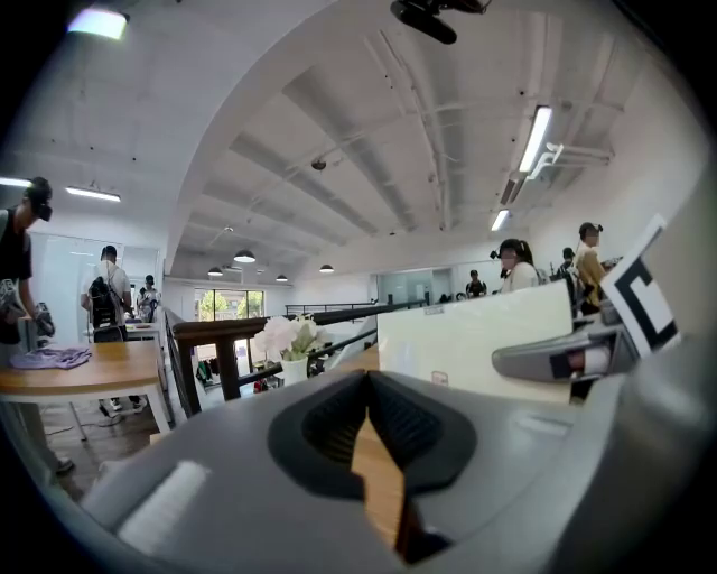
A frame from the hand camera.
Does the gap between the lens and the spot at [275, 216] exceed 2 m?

yes

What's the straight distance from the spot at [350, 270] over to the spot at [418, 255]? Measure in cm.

about 265.9 cm

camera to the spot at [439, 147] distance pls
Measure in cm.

about 211.4 cm

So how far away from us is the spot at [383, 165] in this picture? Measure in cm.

about 283.8 cm

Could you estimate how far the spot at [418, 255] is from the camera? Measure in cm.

about 574.3 cm

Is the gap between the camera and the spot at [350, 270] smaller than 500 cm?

no

